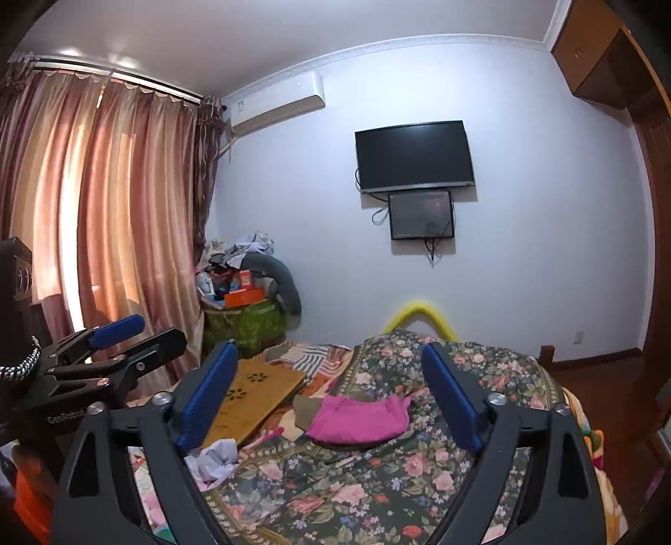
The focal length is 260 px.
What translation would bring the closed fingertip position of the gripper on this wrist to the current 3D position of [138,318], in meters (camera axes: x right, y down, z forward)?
(-0.176, 0.001, 0.061)

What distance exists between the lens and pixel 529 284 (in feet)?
4.28

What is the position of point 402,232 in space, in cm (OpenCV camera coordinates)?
(45.5, -28.2, 153.0)

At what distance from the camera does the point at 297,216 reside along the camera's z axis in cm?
187.7

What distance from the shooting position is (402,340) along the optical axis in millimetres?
934

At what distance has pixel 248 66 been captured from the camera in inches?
59.24

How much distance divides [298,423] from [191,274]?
1534mm

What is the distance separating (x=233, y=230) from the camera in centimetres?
213.1

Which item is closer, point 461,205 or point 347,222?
point 461,205

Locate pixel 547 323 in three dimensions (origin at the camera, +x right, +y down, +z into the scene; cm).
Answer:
(149.4, 31.2, 126.9)

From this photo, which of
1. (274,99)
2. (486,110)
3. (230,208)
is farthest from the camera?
(230,208)

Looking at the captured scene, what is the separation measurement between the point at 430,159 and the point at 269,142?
1273 mm

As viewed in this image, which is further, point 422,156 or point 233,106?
point 233,106

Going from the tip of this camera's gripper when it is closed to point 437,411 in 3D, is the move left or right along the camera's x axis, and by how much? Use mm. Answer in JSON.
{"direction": "right", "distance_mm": 259}

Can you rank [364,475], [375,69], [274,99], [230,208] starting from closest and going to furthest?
[364,475], [375,69], [274,99], [230,208]

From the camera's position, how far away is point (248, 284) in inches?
65.57

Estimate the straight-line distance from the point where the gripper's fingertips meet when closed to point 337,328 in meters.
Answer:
1.78

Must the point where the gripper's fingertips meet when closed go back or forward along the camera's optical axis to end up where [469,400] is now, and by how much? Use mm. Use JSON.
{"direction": "back", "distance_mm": 37}

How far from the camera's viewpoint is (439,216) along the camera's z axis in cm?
142.2

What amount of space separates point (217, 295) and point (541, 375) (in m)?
1.84

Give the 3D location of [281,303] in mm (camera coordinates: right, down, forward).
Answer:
(-347, 190, 1892)

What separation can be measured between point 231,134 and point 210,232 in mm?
938

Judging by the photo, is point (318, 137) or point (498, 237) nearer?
point (498, 237)

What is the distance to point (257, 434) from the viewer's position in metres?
0.64

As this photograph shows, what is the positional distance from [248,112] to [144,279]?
1.54 meters

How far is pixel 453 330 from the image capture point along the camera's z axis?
155.0 centimetres

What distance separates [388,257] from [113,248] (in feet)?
5.95
